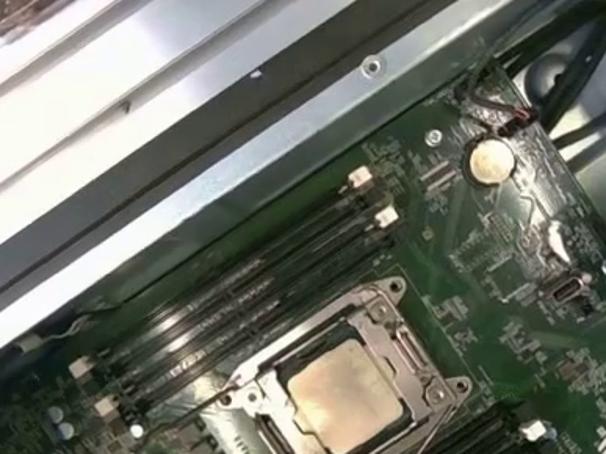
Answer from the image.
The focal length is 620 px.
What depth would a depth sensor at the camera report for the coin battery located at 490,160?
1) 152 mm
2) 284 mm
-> 2
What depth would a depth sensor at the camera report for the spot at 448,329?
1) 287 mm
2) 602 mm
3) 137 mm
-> 1
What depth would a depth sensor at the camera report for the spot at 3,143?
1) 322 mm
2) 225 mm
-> 1
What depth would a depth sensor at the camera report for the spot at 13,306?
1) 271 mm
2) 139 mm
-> 2
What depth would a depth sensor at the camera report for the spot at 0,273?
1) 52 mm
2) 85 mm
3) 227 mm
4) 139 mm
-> 4
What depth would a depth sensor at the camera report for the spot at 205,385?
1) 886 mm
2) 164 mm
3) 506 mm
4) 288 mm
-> 4
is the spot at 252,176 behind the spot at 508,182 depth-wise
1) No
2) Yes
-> 1
